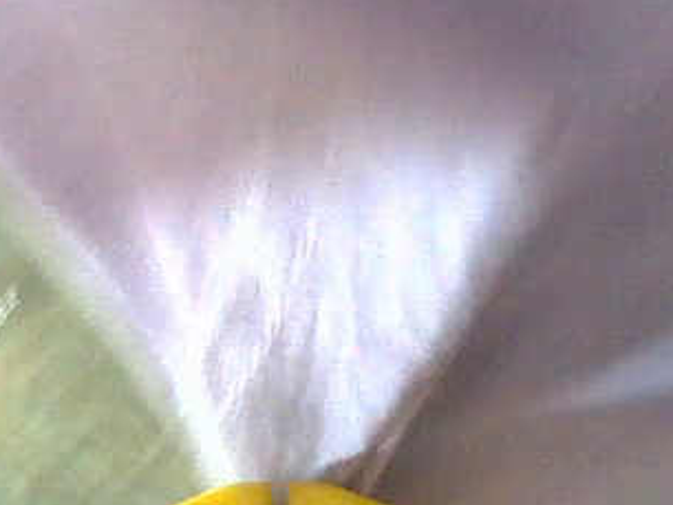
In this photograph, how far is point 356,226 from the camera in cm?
9.5

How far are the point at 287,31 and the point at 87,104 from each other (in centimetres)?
2.9

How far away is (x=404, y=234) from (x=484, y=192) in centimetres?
1.0

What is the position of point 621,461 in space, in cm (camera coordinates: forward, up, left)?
(9.4, -2.2, -3.0)

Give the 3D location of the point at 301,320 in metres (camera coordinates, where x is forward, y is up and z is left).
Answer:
(0.102, -0.008, 0.004)

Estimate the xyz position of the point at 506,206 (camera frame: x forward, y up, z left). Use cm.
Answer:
(8.7, 0.5, -1.7)

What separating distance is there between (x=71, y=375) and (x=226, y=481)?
0.03 m

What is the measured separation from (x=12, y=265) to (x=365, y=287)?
52 mm

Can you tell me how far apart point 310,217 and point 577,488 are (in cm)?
4.1

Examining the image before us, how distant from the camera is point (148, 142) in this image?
0.329ft

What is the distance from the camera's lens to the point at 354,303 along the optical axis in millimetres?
99

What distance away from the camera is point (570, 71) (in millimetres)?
80

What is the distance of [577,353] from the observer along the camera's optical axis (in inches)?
3.57

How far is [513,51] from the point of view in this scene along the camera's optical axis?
0.266 ft

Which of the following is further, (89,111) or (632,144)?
(89,111)

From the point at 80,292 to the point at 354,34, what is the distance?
5.3cm

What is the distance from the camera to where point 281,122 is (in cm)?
9.3

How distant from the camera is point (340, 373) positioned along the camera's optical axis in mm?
103

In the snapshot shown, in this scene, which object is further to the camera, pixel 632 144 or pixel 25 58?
pixel 25 58

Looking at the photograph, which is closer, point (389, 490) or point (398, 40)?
point (398, 40)

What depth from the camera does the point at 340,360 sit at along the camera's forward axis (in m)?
0.10
